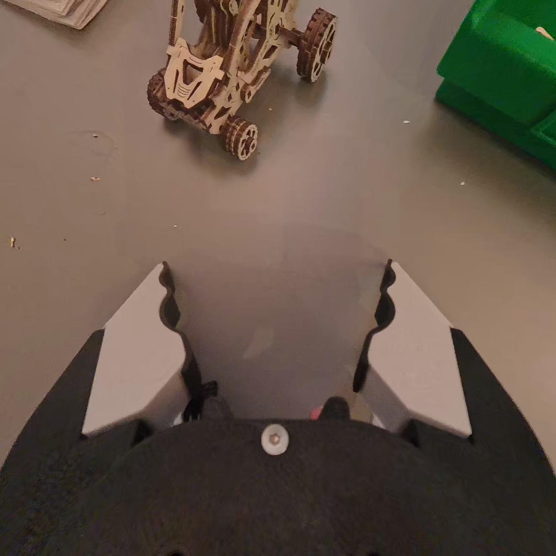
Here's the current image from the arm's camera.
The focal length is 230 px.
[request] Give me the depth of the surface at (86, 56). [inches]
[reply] 6.7 in
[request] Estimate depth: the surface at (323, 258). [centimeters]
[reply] 14.7 cm
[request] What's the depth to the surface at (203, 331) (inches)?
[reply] 5.5 in
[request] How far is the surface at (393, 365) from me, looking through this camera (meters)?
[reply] 0.069 m
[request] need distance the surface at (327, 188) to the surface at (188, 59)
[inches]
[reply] 4.1 in
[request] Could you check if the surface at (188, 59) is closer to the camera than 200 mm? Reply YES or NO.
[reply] YES
